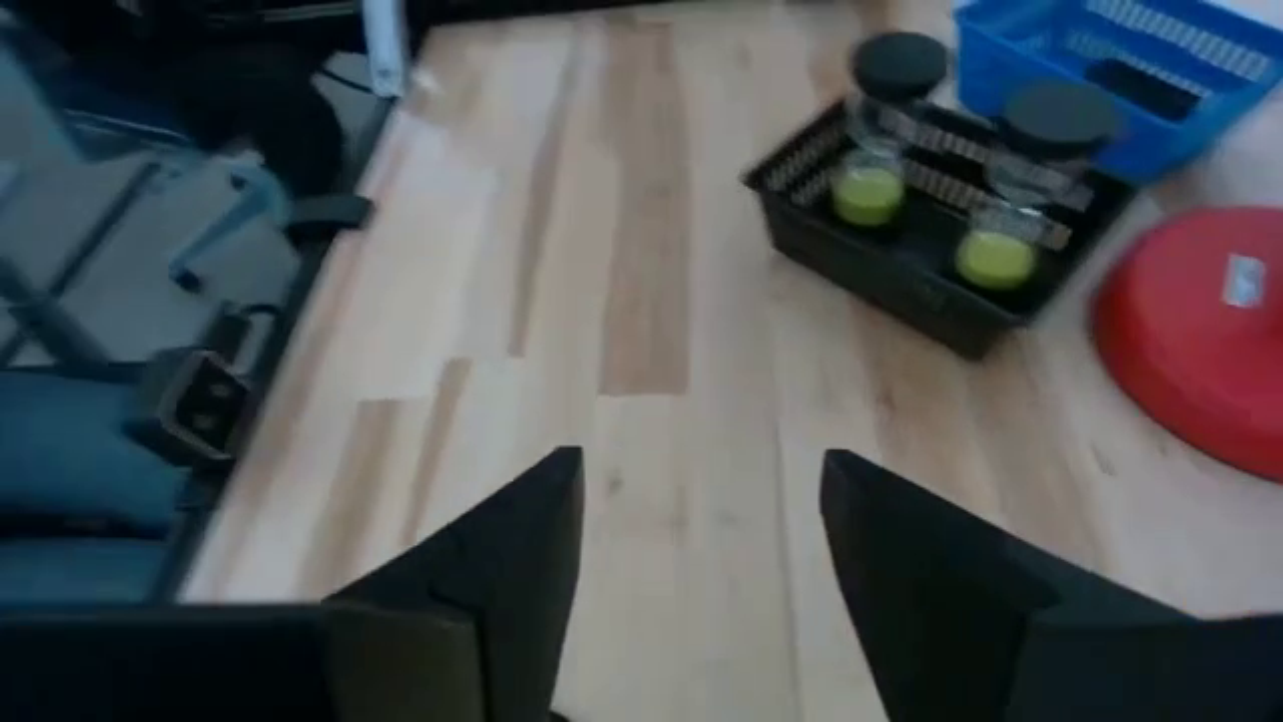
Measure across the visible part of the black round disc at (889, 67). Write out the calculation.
Real size ≈ 4.2 cm
Opposite edges: (852, 67), (947, 67)
Size in pixels = 947 - 852 = 95 px
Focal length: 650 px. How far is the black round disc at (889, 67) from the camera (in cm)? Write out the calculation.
Depth = focal length × real size / size in pixels = 650 × 4.2 / 95 = 28.7 cm
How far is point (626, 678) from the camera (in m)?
0.256
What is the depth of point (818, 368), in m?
0.329
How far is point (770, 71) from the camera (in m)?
0.488
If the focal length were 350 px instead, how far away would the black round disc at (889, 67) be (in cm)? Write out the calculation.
Depth = focal length × real size / size in pixels = 350 × 4.2 / 95 = 15.5 cm
